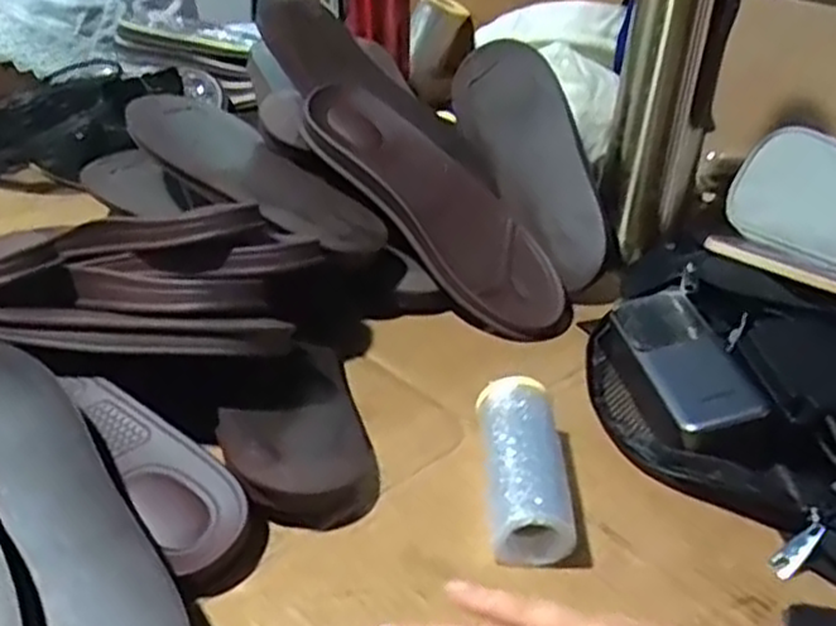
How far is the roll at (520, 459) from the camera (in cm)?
46.1
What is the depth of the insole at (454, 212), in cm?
64.8
